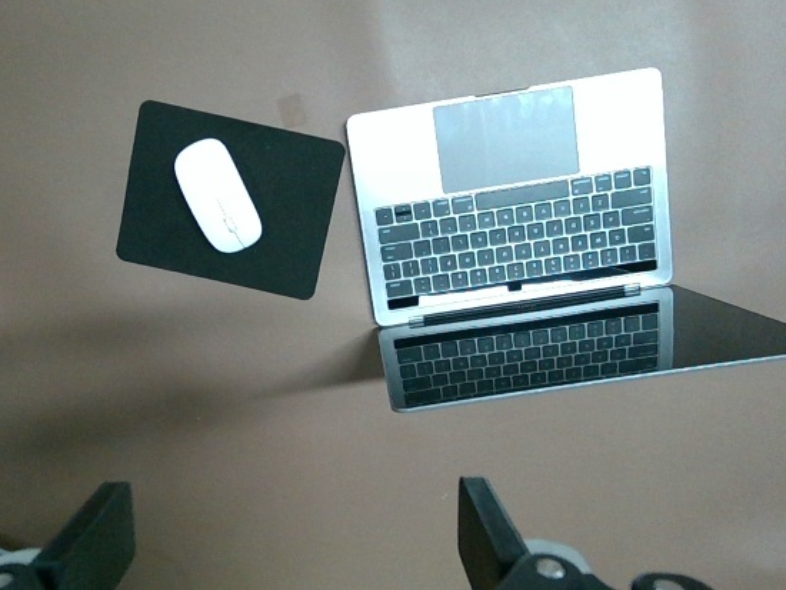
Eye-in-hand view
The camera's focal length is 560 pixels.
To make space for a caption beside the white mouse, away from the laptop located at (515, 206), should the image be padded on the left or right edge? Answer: Left
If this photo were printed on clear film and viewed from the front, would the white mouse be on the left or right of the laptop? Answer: Left
